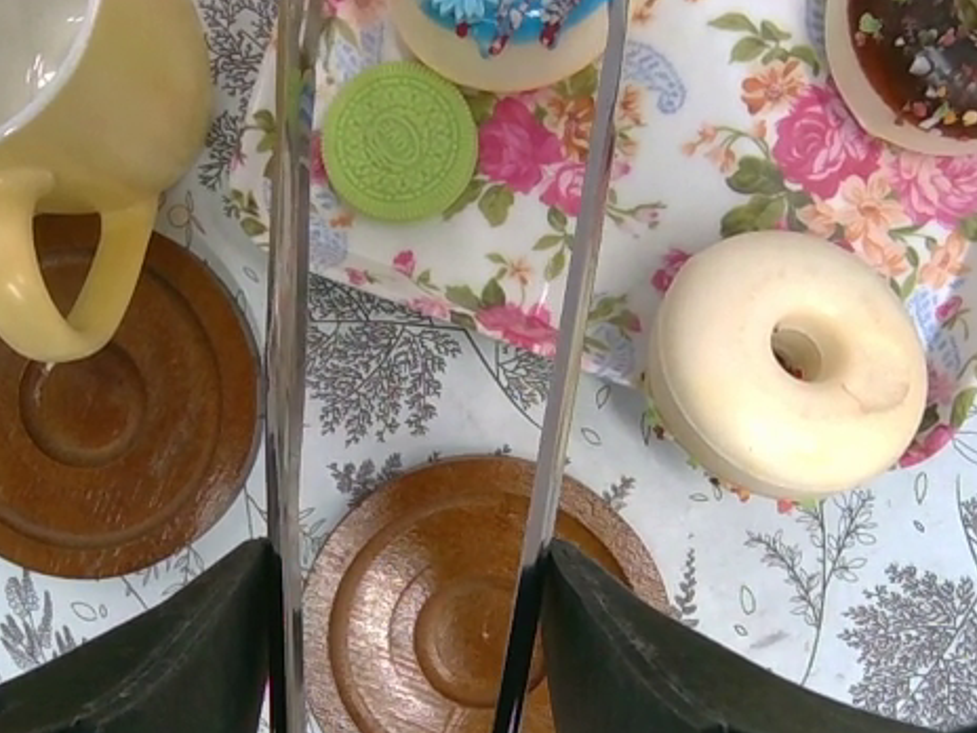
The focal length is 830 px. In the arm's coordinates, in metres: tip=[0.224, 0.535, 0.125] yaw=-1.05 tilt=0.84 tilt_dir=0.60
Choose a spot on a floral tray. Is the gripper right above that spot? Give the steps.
Floral tray: pixel (729, 104)
Going straight down, the gripper lands at: (435, 505)
Gap right in the image ≈ 0.082 m
Gap up in the image ≈ 0.113 m
Image right, in the arm's axes = (cos(yaw), sin(yaw)) = (cos(-1.05), sin(-1.05)) = (0.498, -0.867)
Image up, in the arm's axes = (-sin(yaw), cos(yaw)) = (0.867, 0.498)
Move = gap right · image right + gap up · image up = 0.082 · (0.498, -0.867) + 0.113 · (0.867, 0.498) = (0.139, -0.015) m
Target = tip + move = (0.224, 0.535) + (0.139, -0.015) = (0.363, 0.520) m
Length of the move = √(0.139² + (-0.015)²) = 0.140 m
Lined up (within 0.02 m)? 0.140 ≥ 0.02, so no
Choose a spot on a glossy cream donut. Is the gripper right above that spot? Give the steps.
Glossy cream donut: pixel (756, 302)
Going straight down, the gripper lands at: (435, 505)
Gap right in the image ≈ 0.079 m
Gap up in the image ≈ 0.053 m
Image right, in the arm's axes = (cos(yaw), sin(yaw)) = (cos(-1.05), sin(-1.05)) = (0.498, -0.867)
Image up, in the arm's axes = (-sin(yaw), cos(yaw)) = (0.867, 0.498)
Move = gap right · image right + gap up · image up = 0.079 · (0.498, -0.867) + 0.053 · (0.867, 0.498) = (0.085, -0.042) m
Target = tip + move = (0.224, 0.535) + (0.085, -0.042) = (0.309, 0.493) m
Length of the move = √(0.085² + (-0.042)²) = 0.095 m
Lined up (within 0.02 m)? 0.095 ≥ 0.02, so no
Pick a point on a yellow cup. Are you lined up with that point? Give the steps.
Yellow cup: pixel (13, 72)
Going straight down, the gripper lands at: (435, 505)
Gap right in the image ≈ -0.110 m
Gap up in the image ≈ 0.115 m
Image right, in the arm's axes = (cos(yaw), sin(yaw)) = (cos(-1.05), sin(-1.05)) = (0.498, -0.867)
Image up, in the arm's axes = (-sin(yaw), cos(yaw)) = (0.867, 0.498)
Move = gap right · image right + gap up · image up = -0.110 · (0.498, -0.867) + 0.115 · (0.867, 0.498) = (0.045, 0.153) m
Target = tip + move = (0.224, 0.535) + (0.045, 0.153) = (0.269, 0.688) m
Length of the move = √(0.045² + 0.153²) = 0.159 m
Lined up (within 0.02 m)? 0.159 ≥ 0.02, so no
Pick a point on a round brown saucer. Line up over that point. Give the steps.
Round brown saucer: pixel (91, 466)
Going straight down, the gripper lands at: (435, 505)
Gap right in the image ≈ -0.105 m
Gap up in the image ≈ 0.010 m
Image right, in the arm's axes = (cos(yaw), sin(yaw)) = (cos(-1.05), sin(-1.05)) = (0.498, -0.867)
Image up, in the arm's axes = (-sin(yaw), cos(yaw)) = (0.867, 0.498)
Move = gap right · image right + gap up · image up = -0.105 · (0.498, -0.867) + 0.010 · (0.867, 0.498) = (-0.044, 0.096) m
Target = tip + move = (0.224, 0.535) + (-0.044, 0.096) = (0.180, 0.631) m
Length of the move = √((-0.044)² + 0.096²) = 0.106 m
Lined up to begin with (within 0.02 m)? 0.106 ≥ 0.02, so no
